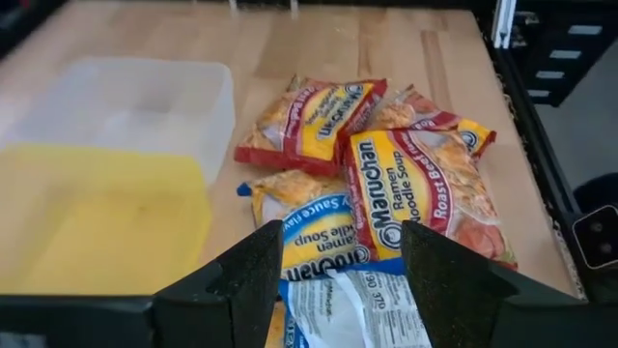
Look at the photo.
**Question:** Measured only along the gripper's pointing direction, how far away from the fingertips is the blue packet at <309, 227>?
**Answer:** 14.5 cm from the fingertips.

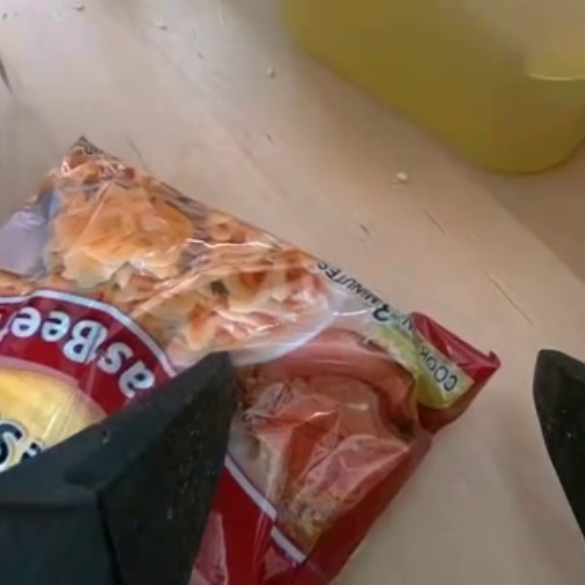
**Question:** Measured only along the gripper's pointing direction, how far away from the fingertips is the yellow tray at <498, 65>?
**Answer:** 4.1 cm from the fingertips.

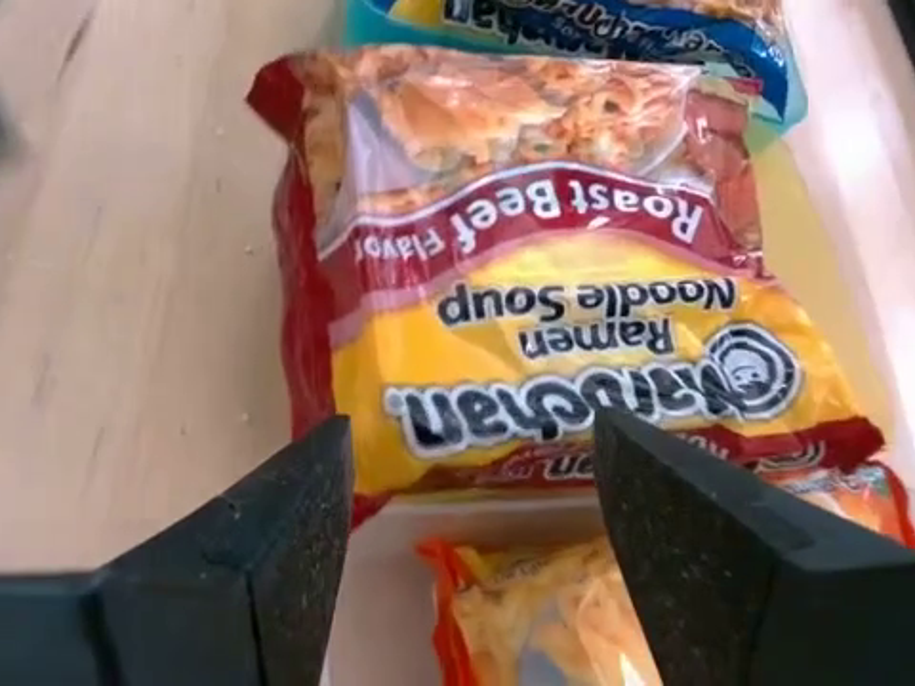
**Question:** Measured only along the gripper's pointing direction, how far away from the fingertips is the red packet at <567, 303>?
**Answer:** 2.7 cm from the fingertips.

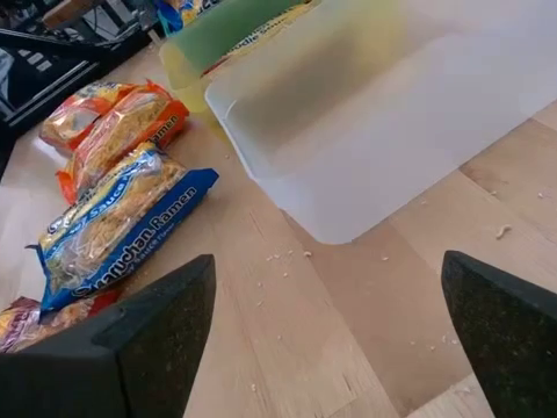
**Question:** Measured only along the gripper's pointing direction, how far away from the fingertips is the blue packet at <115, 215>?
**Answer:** 15.0 cm from the fingertips.

